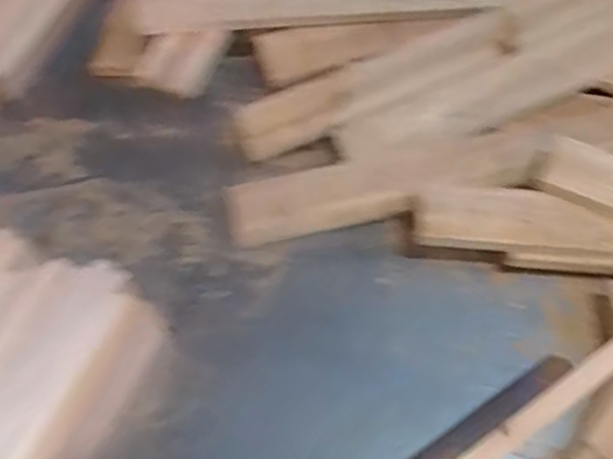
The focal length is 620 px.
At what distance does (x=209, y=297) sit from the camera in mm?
683

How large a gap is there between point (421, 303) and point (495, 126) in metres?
0.240

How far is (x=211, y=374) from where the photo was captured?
63.5cm

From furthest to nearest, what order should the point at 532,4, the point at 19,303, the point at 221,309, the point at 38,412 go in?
the point at 532,4, the point at 221,309, the point at 19,303, the point at 38,412

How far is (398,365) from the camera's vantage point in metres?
0.616

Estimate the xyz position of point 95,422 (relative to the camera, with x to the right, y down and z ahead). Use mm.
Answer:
(-186, 172, 562)

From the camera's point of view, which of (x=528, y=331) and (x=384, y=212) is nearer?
(x=528, y=331)

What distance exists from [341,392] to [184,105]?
43.7cm

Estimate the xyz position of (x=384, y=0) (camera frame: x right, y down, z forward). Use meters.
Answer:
(0.100, -0.292, 0.785)

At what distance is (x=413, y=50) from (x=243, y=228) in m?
0.311

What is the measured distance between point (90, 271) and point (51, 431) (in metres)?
0.150

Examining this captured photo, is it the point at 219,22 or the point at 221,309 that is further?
the point at 219,22

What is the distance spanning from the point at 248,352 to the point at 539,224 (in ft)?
1.101

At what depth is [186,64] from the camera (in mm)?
812

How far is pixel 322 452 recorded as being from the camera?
0.580m

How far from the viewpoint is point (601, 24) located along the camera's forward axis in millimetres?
723

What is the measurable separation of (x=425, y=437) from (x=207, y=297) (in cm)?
27.4

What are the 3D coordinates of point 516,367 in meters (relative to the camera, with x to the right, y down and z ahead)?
(0.212, 0.140, 0.605)

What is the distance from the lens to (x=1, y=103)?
0.872 meters

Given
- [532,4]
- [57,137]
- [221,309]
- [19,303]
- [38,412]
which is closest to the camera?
[38,412]

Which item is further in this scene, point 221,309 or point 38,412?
point 221,309

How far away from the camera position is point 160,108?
829 mm

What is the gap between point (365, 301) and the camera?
2.162 ft
